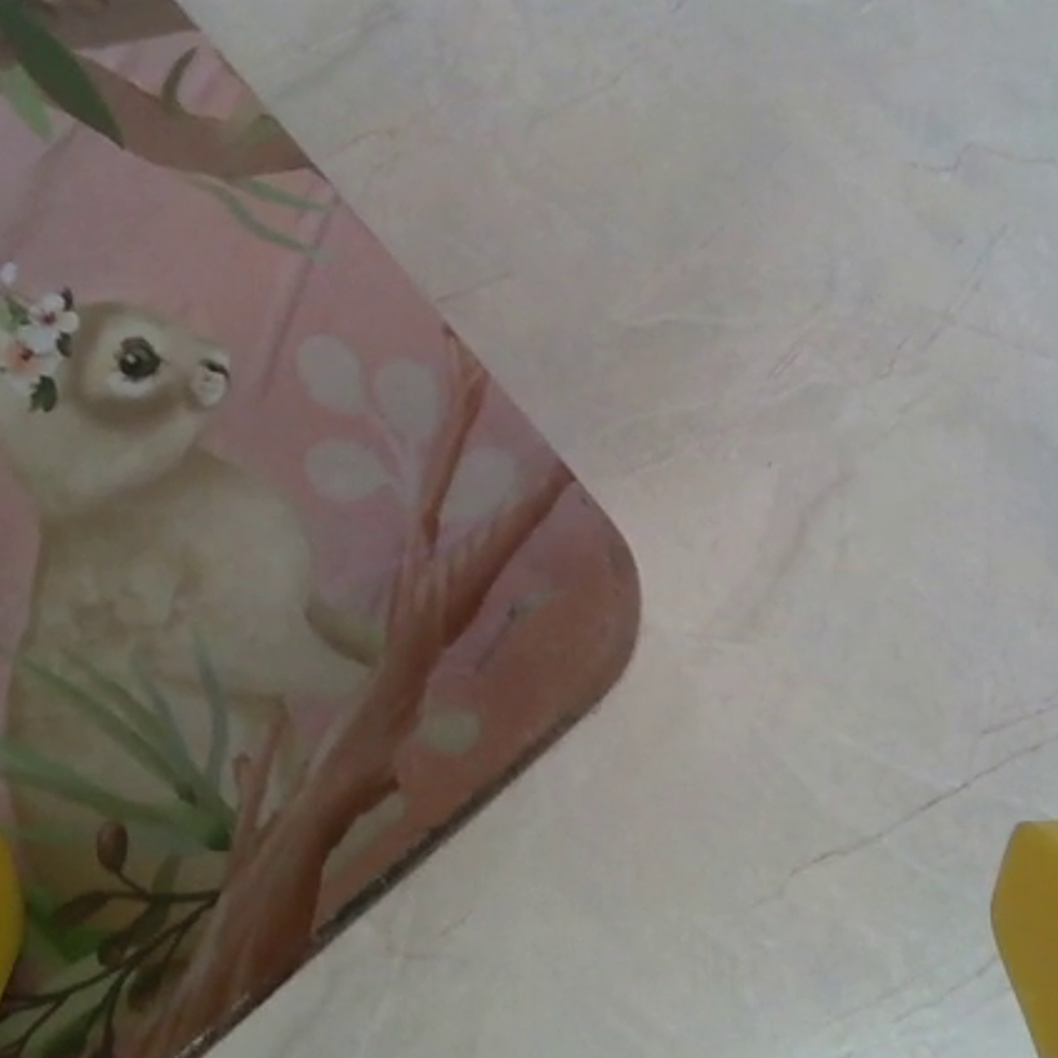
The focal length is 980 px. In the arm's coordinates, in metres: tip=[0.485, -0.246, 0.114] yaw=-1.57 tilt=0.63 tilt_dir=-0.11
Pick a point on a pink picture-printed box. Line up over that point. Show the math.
Pink picture-printed box: pixel (143, 550)
Where the gripper would land: (464, 776)
Offset right in the picture: about -0.036 m
Offset up in the picture: about 0.032 m
Picture right, in the arm's axes = (cos(yaw), sin(yaw)) = (cos(-1.57), sin(-1.57)) = (0.001, -1.000)
Picture up, in the arm's axes = (-sin(yaw), cos(yaw)) = (1.000, 0.001)
Move = offset right * picture right + offset up * picture up = -0.036 * (0.001, -1.000) + 0.032 * (1.000, 0.001) = (0.032, 0.036) m
Goal = tip + move = (0.485, -0.246) + (0.032, 0.036) = (0.517, -0.210) m
Length of the move = sqrt(0.032^2 + 0.036^2) = 0.048 m
Lined up to begin with (within 0.02 m)? 0.048 >= 0.02, so no
